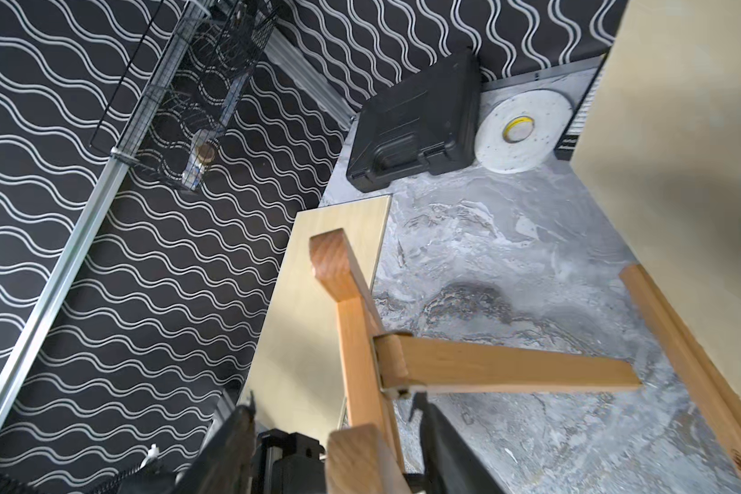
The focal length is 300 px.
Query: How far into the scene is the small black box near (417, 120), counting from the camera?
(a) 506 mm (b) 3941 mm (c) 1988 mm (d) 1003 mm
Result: (a)
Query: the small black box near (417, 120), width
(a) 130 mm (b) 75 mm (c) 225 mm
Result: (c)
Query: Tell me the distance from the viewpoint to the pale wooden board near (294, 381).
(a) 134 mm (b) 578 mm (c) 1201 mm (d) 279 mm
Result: (b)
